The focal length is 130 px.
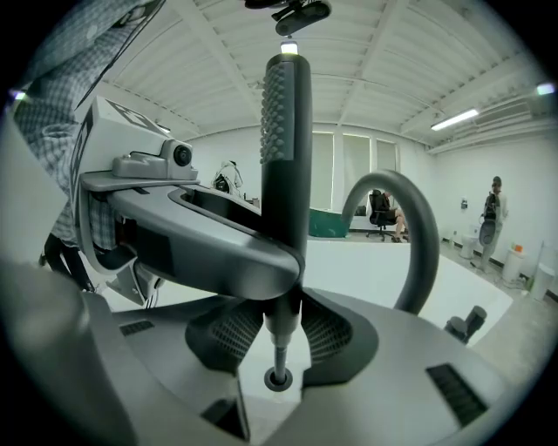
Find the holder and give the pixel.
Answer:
(278, 381)

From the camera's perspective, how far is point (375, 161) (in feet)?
9.074

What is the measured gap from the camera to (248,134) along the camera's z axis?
10.737ft

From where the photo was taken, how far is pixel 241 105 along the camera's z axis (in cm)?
242.1

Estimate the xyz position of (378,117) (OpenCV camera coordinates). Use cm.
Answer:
(226.4, -241.4, 213.1)

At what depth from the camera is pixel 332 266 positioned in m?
0.558

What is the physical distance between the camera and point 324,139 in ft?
9.659

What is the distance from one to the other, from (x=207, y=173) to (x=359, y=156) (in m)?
4.411

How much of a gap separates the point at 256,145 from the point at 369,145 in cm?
298.0

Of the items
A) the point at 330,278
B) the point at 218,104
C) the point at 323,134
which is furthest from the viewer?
the point at 323,134

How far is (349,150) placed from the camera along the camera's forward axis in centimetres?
286.3

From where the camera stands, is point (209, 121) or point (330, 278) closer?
point (330, 278)

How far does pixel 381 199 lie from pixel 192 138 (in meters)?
5.960

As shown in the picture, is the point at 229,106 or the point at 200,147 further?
the point at 200,147

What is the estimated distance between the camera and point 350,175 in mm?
3002

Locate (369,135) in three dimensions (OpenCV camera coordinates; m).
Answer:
(2.263, -2.205, 2.638)

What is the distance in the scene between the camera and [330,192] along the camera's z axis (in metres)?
3.214

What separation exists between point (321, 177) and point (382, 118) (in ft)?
6.965
